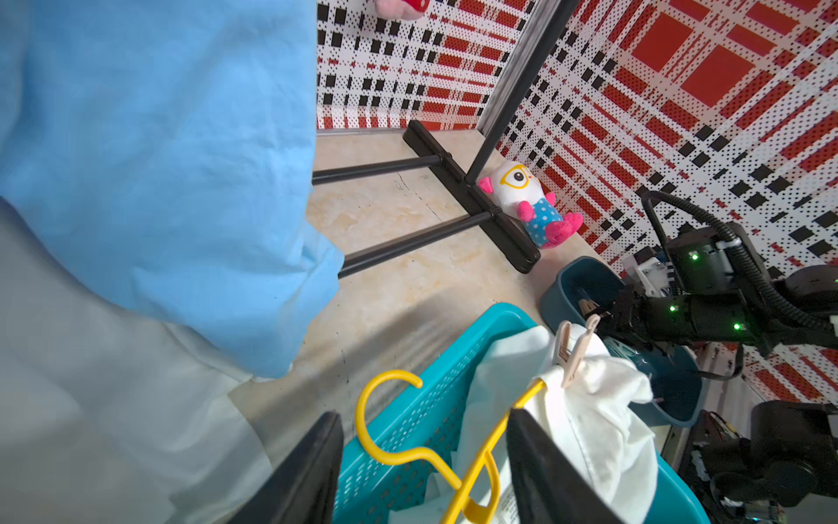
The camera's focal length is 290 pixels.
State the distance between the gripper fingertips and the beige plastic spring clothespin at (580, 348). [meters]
0.212
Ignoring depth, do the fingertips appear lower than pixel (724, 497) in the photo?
no
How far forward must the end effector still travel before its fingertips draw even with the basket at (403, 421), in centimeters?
8.7
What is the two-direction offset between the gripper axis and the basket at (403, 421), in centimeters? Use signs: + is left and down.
[1.6, 11.9]
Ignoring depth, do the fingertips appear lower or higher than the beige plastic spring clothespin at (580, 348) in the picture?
lower
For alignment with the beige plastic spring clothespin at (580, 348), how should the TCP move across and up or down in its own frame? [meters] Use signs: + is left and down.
[-0.137, 0.092]
